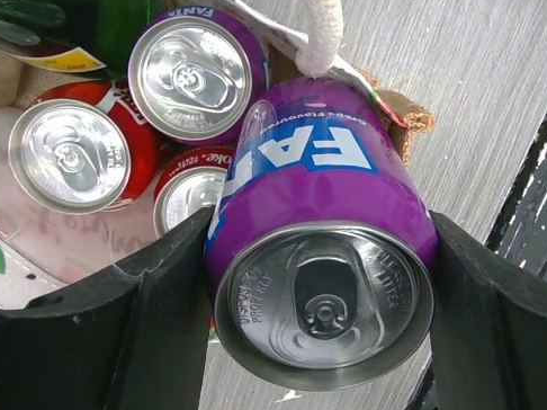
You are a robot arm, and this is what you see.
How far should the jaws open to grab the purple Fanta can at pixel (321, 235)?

58 millimetres or so.

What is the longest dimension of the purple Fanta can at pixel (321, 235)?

Estimated 106 millimetres.

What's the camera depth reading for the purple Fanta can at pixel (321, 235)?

Its depth is about 101 millimetres.

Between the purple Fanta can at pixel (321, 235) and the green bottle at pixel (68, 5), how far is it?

The distance is about 159 millimetres.

